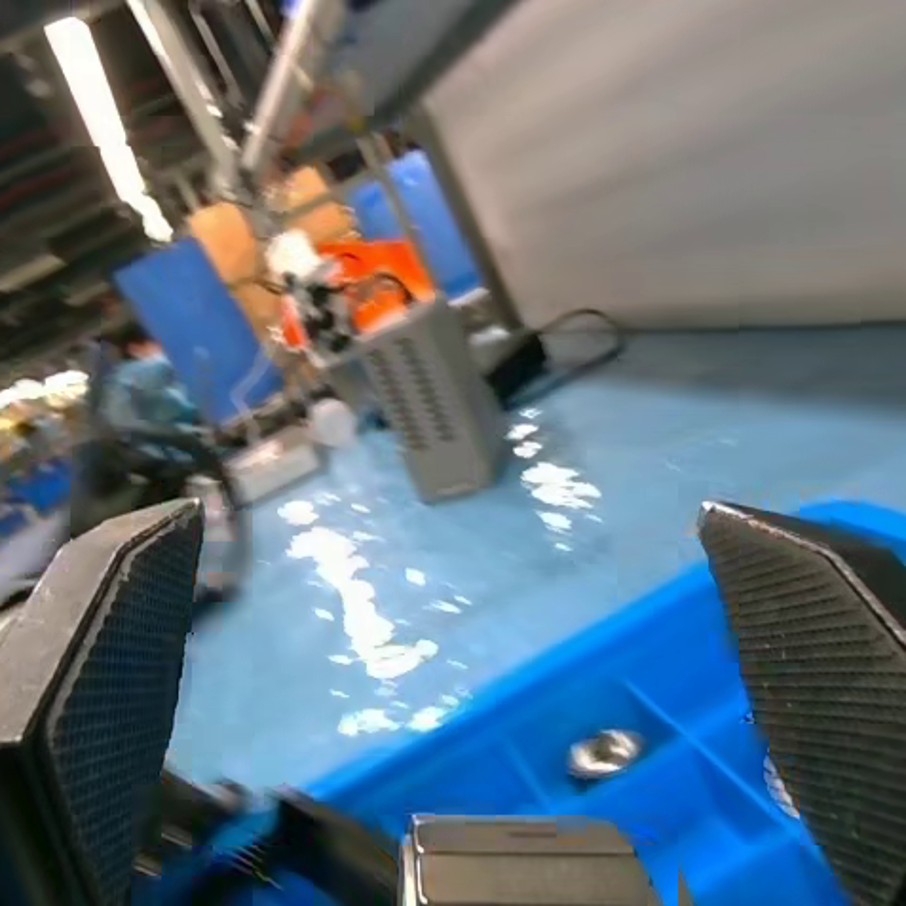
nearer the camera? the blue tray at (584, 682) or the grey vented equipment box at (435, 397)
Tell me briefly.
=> The blue tray.
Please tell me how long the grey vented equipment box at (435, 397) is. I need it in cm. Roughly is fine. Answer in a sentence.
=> It's 17 cm long.
